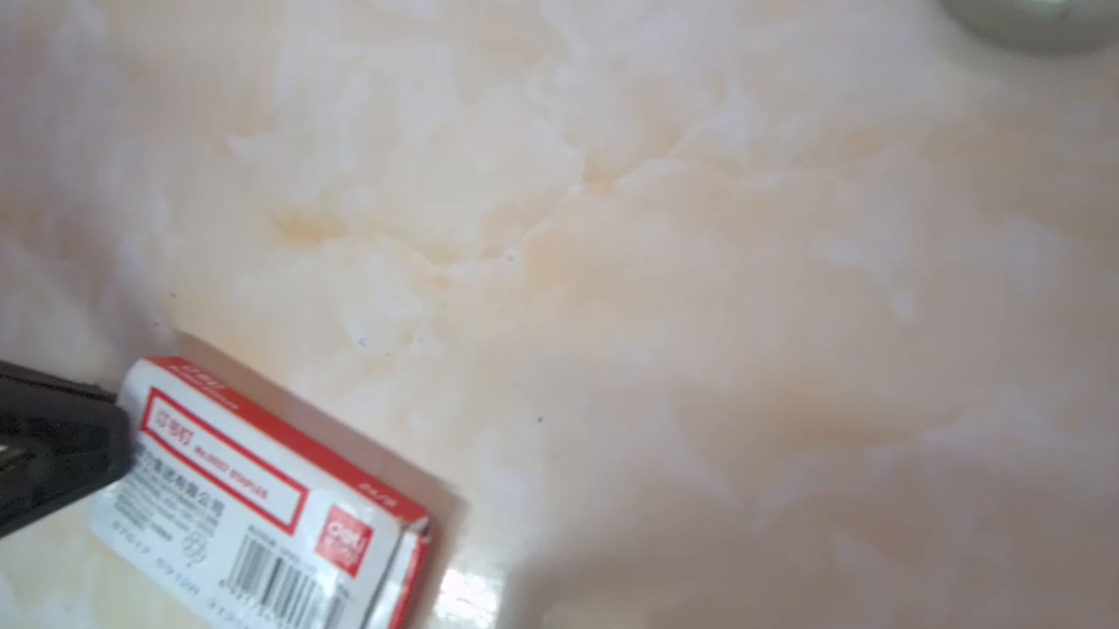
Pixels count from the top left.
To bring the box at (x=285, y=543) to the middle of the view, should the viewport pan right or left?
left
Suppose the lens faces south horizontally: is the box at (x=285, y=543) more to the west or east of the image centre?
east
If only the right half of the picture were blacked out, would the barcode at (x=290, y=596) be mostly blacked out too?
no
